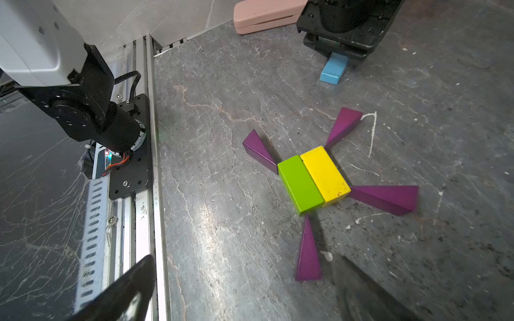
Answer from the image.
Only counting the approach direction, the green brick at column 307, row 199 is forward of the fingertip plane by 4 inches.
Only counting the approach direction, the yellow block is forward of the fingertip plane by 4 inches.
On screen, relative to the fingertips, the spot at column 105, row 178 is higher.
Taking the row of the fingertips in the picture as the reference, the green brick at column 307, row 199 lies above it.
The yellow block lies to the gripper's right.
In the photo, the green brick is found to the right of the gripper.
